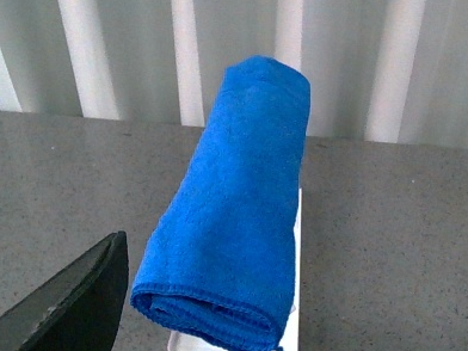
Input: How far does the TCP still need to travel forward to reach the level of the towel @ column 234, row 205?
Output: 7.0 in
Input: What is the lateral distance, with direction, from the gripper tips to the towel?
Output: left 1.4 in
